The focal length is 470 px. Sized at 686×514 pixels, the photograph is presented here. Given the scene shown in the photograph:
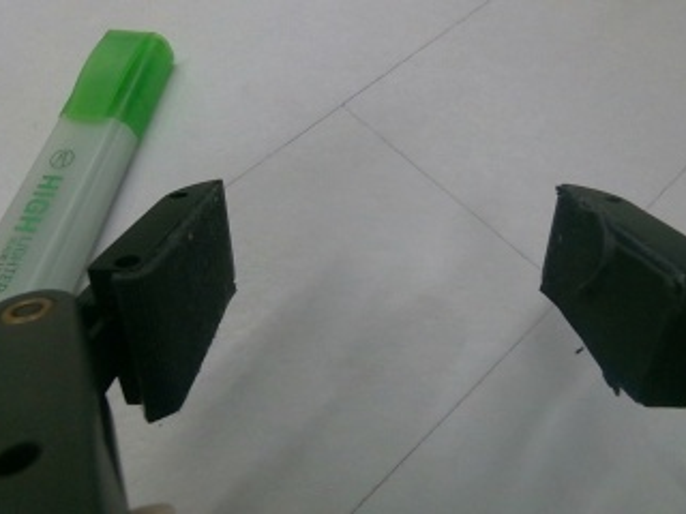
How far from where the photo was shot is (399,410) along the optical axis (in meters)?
0.115

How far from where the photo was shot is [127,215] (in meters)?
0.144

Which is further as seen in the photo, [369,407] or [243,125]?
[243,125]

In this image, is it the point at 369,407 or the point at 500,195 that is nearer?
the point at 369,407

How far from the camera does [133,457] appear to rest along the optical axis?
0.375ft

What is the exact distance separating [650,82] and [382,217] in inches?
4.07

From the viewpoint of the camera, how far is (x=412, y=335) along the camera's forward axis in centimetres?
12.2

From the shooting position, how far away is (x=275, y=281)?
0.433ft

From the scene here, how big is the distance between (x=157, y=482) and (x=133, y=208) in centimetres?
7.9

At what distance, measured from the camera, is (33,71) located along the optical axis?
176mm

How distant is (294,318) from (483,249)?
0.185 ft

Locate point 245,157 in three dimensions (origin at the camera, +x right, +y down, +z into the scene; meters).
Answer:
(-0.031, -0.032, 0.151)

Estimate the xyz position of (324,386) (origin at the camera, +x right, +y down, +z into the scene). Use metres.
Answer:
(-0.005, 0.033, 0.118)

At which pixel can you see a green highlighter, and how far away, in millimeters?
[54, 215], 131 millimeters

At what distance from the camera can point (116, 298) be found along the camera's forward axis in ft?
0.245

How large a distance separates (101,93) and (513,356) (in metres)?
0.146

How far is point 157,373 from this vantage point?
8.1 cm

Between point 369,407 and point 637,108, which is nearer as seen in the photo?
point 369,407
